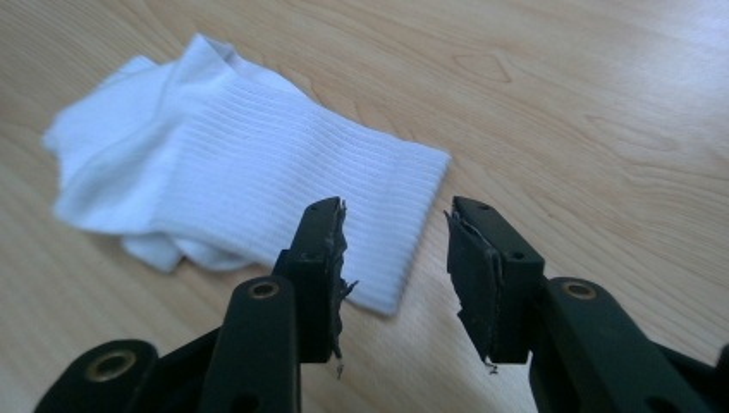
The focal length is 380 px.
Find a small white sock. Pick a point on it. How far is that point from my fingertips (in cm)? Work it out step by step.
Where the fingertips would meet: pixel (393, 228), depth ≈ 11.2 cm
Small white sock: pixel (203, 181), depth ≈ 16.3 cm
Forward = object depth - fingertip depth = 16.3 - 11.2 = 5.1 cm
Right of the fingertips ≈ -7.9 cm
Down from the fingertips ≈ -1.7 cm
Distance = sqrt(forward^2 + right^2 + down^2) = sqrt(5.1^2 + (-7.9)^2 + (-1.7)^2) = 9.6 cm
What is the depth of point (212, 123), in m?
0.18
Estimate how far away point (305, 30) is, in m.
0.21
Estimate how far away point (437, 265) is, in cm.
14.6
